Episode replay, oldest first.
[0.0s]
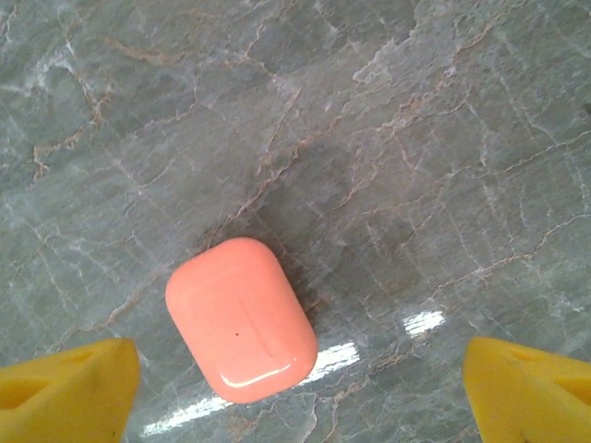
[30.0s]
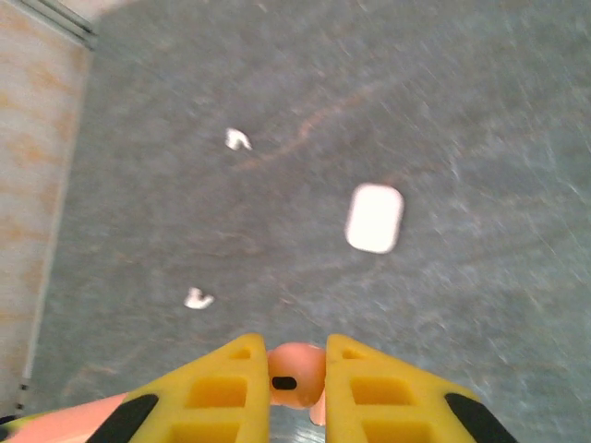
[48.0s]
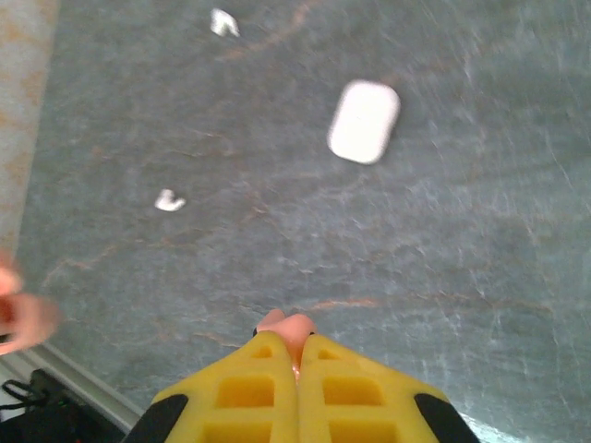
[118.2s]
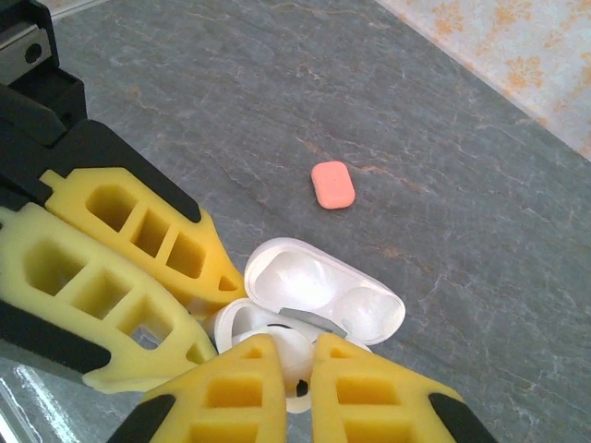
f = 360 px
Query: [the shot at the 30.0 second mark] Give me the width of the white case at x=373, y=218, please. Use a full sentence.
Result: The real-world width of the white case at x=373, y=218 is close to 1.8 inches.
